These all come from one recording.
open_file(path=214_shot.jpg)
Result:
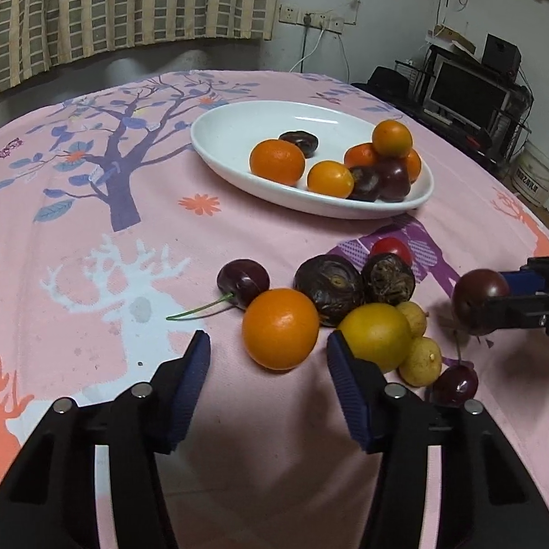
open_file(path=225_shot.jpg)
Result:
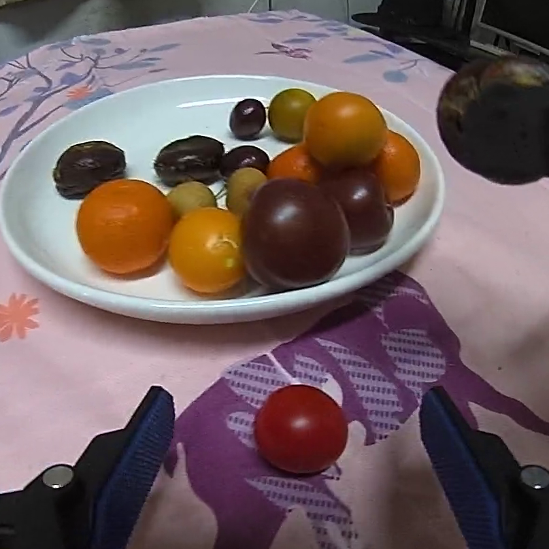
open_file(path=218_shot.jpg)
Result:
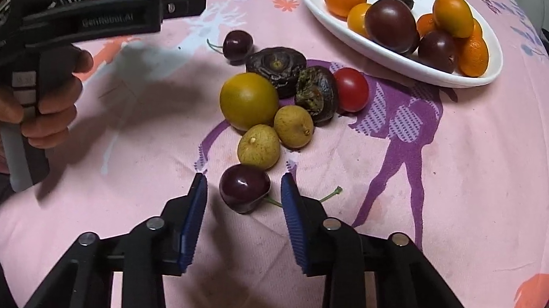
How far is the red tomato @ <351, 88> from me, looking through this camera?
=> The distance from the camera to the red tomato @ <351, 88> comes out to 14.3 cm.
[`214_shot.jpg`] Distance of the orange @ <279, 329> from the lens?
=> The distance from the camera to the orange @ <279, 329> comes out to 11.8 cm.
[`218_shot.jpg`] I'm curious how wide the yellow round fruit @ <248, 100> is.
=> The yellow round fruit @ <248, 100> is approximately 3.7 cm in width.
